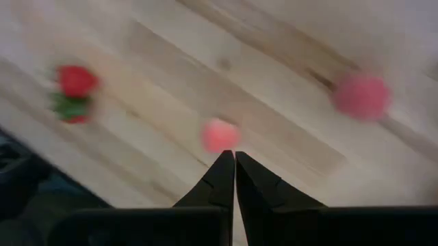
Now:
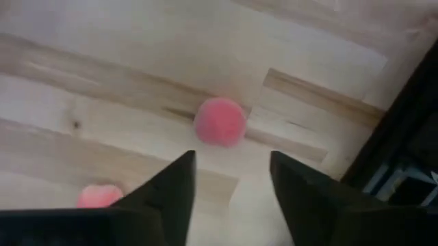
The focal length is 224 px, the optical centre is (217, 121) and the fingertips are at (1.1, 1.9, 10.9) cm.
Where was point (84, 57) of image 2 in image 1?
[252, 4]
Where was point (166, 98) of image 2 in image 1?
[311, 59]
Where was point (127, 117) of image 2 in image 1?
[270, 69]
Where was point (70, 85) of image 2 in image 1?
[230, 27]
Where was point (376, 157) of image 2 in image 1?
out of view
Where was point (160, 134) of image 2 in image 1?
[293, 94]
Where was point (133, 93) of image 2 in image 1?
[281, 46]
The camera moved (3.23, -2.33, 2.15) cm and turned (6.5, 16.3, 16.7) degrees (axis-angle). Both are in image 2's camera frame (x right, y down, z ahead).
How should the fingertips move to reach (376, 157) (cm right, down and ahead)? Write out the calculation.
Match in image 1: out of view, so can't triangulate
Depth by eye ≈ 15.3 cm
Right of the camera = (x - centre x) × depth / focal length = (376 - 217) × 15.3 / 224 = 10.9 cm
Down from the camera = (y - centre y) × depth / focal length = (157 - 121) × 15.3 / 224 = 2.5 cm
From the fingertips = (right, down, depth) - fingertips = (10.9, 2.5, 15.3) - (1.1, 1.9, 10.9) = (9.8, 0.6, 4.4) cm
Between the fingers? no
